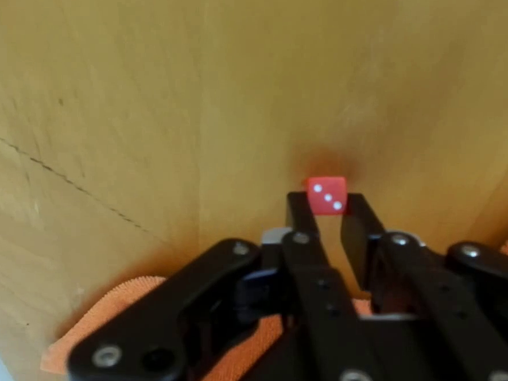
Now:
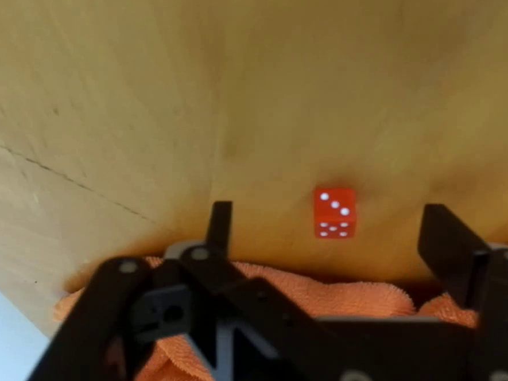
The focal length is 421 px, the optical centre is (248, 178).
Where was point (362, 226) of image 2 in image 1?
hidden
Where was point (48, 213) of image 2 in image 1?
[46, 226]
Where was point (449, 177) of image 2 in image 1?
[417, 156]
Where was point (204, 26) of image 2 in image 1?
[185, 6]
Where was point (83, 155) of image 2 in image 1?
[83, 151]
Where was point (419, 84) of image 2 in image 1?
[370, 53]
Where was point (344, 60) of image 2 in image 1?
[304, 32]
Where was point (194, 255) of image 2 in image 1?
on the gripper
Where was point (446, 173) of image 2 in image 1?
[413, 152]
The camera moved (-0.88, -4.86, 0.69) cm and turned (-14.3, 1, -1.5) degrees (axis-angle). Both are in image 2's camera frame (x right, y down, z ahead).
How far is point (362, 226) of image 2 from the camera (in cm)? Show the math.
In image 1: hidden, so can't triangulate
Estimated depth: about 19.1 cm
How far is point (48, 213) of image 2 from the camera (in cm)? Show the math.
In image 1: (46, 226)
Lens distortion: small
With the camera's turn undone = (46, 226) rotated by (14.3, -1, 1.5) degrees = (36, 115)
Shift in y = 115 - 213 = -98 px
Pixels from centre = 115 - 178 = -63 px
Depth = (focal length * move down - pixels from centre * move ahead) / shift = (421 * (-4.86) - (-63) * 0.69) / (-98) = (-2046.06 - (-43.47)) / (-98) = -2002.59 / (-98) = 20.4 cm
